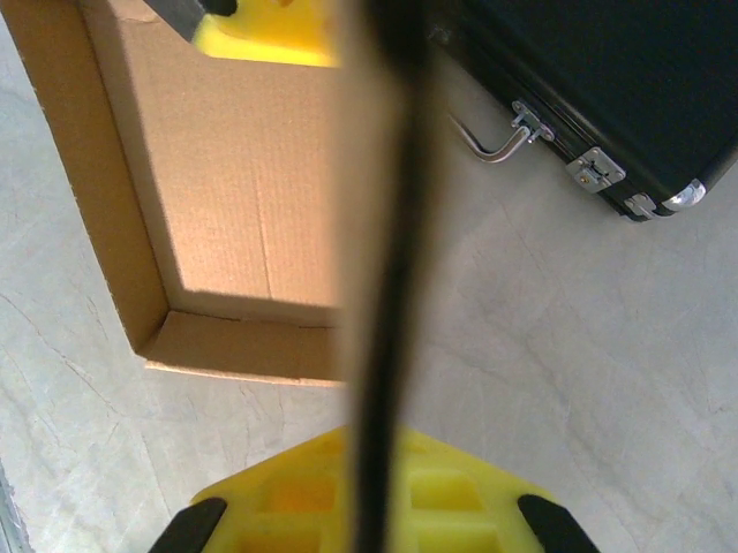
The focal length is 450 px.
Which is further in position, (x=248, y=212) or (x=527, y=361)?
(x=527, y=361)

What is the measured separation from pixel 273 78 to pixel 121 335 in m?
0.209

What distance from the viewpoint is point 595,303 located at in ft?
1.032

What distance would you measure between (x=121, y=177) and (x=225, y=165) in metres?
0.054

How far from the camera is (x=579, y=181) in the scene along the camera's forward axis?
298 mm

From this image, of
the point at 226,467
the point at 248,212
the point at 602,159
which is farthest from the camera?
the point at 226,467

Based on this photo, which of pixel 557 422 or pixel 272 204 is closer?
pixel 272 204

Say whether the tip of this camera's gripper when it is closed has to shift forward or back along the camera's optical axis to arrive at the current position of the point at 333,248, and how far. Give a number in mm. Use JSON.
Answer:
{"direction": "forward", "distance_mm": 163}

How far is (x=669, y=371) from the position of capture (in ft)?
1.024

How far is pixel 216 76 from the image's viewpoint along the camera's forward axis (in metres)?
0.199

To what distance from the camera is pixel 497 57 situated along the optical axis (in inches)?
10.84

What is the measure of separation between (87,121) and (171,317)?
0.130 meters

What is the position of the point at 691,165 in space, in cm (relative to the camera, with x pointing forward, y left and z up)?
(25.6, -18.7, 6.4)

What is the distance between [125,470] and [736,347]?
0.428 metres

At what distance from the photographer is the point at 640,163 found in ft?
0.849

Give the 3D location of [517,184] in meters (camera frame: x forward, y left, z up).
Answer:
(0.320, -0.109, 0.066)

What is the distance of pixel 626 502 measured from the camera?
0.305 m

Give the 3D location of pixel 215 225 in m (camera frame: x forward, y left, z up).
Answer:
(0.250, 0.082, 0.029)

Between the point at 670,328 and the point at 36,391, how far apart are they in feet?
1.437

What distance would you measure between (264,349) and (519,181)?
0.687 ft

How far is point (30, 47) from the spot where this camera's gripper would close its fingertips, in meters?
0.196

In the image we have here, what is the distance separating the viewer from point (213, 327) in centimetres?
28.9

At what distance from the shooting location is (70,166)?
0.662 feet

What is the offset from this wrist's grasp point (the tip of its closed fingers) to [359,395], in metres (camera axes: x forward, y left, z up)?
(0.211, 0.005, -0.044)

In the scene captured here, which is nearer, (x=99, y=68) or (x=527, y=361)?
(x=99, y=68)

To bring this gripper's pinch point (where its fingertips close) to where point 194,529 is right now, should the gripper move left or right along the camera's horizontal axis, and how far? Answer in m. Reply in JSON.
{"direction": "left", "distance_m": 0.023}

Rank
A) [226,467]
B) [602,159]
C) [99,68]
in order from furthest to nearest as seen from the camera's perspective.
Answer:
1. [226,467]
2. [602,159]
3. [99,68]
